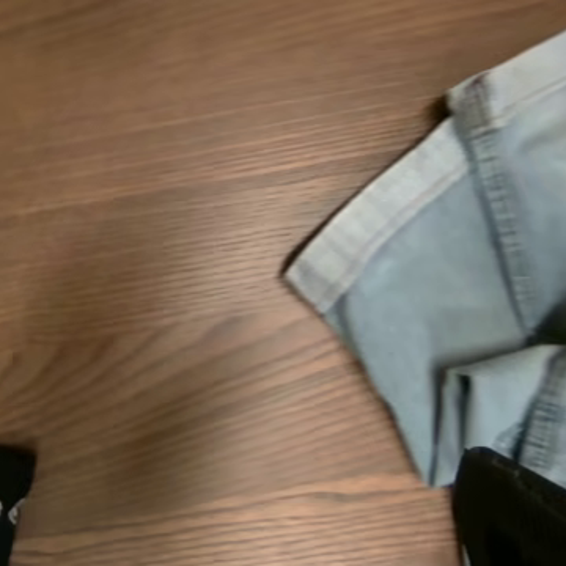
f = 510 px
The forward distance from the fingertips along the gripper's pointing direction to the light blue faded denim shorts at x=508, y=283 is 0.24 meters.
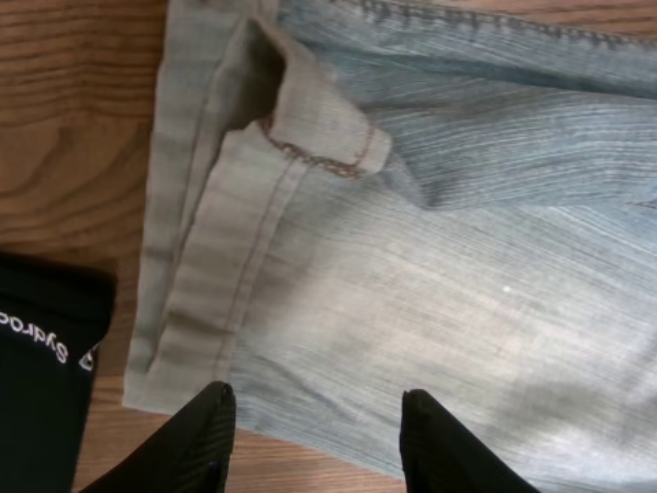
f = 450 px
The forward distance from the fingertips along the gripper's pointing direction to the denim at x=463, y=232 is 0.11 meters.
